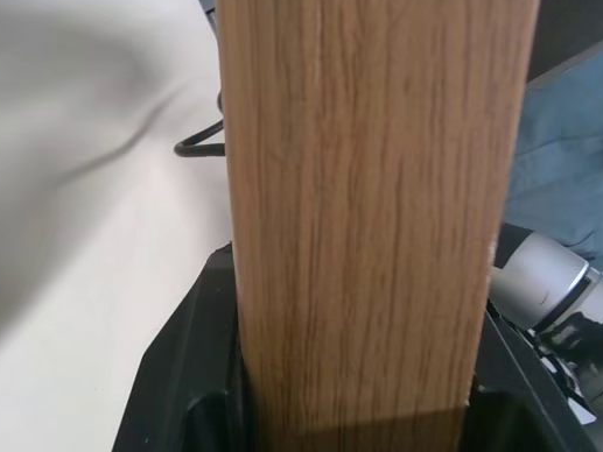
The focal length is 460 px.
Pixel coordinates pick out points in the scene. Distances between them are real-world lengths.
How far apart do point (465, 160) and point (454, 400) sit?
3.2cm

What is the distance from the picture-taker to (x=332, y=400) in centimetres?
6.2

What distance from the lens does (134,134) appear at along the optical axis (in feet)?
1.21

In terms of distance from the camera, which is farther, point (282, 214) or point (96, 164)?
point (96, 164)

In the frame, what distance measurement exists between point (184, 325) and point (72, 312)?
8.31 inches

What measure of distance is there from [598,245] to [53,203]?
773mm

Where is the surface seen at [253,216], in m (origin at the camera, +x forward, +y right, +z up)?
(0.058, -0.006, 0.001)

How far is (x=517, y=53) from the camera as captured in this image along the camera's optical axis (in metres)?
0.06

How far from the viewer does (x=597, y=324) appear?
292 millimetres

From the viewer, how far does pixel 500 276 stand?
31.8 centimetres

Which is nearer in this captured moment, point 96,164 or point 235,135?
point 235,135

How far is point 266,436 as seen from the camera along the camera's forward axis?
0.07 metres

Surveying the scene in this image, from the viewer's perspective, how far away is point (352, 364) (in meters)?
0.06

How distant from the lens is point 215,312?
7.1cm

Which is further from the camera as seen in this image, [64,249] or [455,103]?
[64,249]

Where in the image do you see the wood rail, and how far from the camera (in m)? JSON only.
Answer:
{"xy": [370, 198], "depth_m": 0.057}

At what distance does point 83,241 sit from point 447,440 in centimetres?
26.1

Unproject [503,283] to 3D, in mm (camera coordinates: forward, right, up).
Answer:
(317, 136, -39)
